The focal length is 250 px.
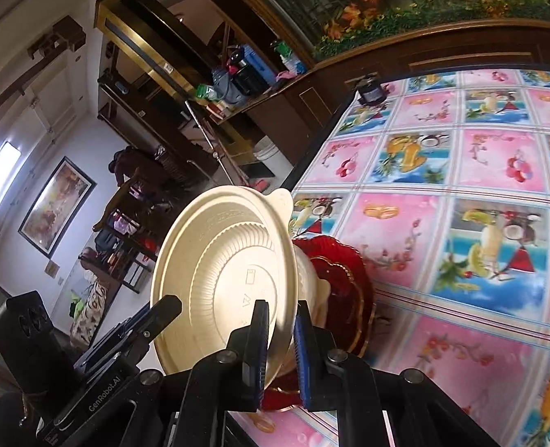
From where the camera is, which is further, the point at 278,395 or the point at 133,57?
the point at 133,57

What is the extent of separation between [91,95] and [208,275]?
4.784 meters

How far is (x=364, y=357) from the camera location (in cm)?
21.3

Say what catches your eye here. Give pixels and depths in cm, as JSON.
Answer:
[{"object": "red plate", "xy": [345, 272], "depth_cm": 26.1}]

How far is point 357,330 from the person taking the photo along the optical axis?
0.208 metres

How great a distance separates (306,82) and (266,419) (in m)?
1.607

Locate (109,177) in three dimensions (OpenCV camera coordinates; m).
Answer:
(-3.063, -0.919, 3.898)

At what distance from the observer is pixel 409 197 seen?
30.1cm

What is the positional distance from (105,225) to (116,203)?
0.135 meters

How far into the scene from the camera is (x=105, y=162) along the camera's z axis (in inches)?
152.02

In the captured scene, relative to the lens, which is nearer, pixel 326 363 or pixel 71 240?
pixel 326 363

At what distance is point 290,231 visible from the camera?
0.420 meters

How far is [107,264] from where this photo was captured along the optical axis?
125.65 inches

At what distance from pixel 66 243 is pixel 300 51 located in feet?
15.617

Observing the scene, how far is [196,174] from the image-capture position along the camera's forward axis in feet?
12.325

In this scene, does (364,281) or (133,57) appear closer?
(364,281)

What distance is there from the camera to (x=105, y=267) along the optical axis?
3.153 metres

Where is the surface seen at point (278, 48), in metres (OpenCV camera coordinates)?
(0.020, -1.073, 1.266)
